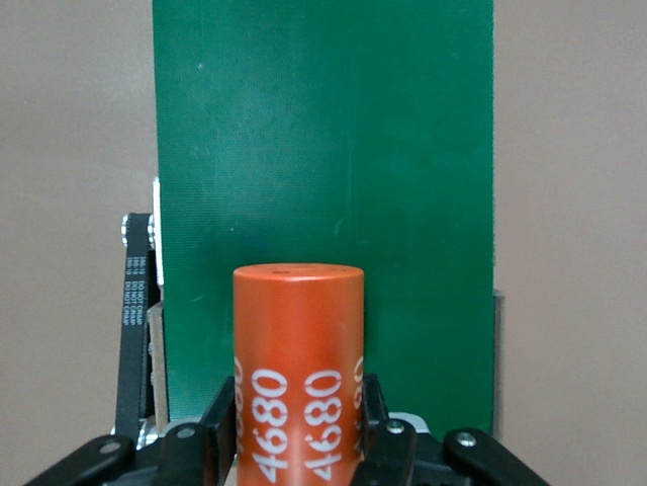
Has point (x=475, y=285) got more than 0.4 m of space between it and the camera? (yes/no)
no
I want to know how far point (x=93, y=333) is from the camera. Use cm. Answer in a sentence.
The depth of point (x=93, y=333) is 23.2 cm.
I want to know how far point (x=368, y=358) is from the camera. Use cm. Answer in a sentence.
Seen from the camera, point (x=368, y=358) lies at a depth of 17.9 cm.
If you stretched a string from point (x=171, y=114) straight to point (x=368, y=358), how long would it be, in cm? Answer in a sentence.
The distance of point (x=171, y=114) from point (x=368, y=358) is about 13.7 cm.
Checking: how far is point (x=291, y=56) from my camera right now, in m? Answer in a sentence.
Relative to the camera, point (x=291, y=56) sits at a depth of 0.167 m.
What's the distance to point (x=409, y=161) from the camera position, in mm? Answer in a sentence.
The distance from the camera to point (x=409, y=161) is 175 mm.
